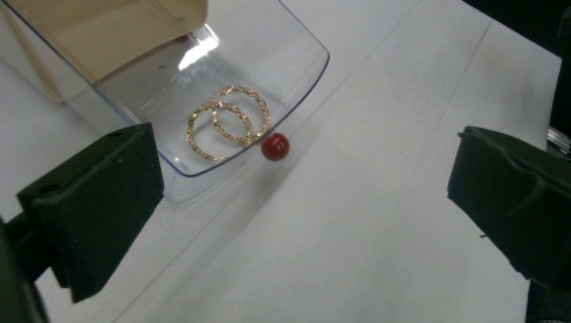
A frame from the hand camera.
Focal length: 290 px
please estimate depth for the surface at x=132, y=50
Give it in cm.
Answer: 20.3 cm
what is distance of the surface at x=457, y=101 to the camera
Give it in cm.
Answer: 29.7 cm
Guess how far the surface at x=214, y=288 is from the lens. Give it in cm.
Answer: 15.6 cm
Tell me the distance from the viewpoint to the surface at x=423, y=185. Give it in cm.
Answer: 23.0 cm
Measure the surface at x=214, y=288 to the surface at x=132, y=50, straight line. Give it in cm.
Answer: 16.9 cm
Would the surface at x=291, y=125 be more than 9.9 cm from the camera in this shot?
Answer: Yes
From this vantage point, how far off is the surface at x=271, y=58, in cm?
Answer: 25.6 cm
